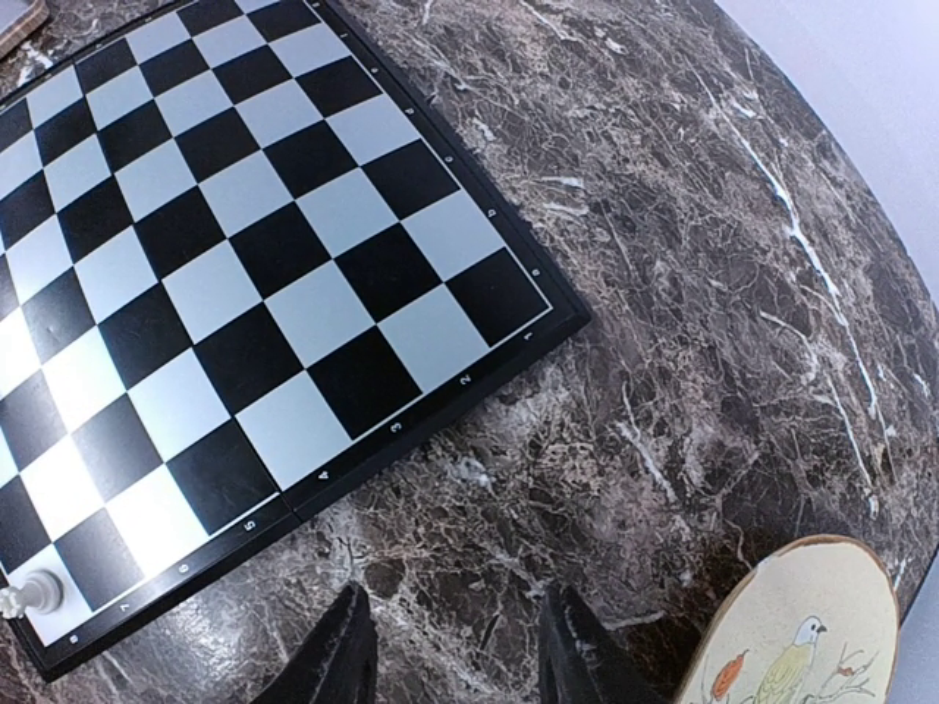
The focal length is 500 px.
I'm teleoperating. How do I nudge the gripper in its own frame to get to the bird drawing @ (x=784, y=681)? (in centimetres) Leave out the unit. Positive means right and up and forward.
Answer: [17.8, -15.6, 3.5]
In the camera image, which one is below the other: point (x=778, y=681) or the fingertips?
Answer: Point (x=778, y=681)
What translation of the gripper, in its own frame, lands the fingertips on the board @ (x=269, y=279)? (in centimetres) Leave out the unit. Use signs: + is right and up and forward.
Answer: [-7.3, 3.4, 11.6]
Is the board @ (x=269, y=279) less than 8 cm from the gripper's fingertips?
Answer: No
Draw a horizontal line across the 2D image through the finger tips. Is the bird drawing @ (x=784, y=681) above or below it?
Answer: Below
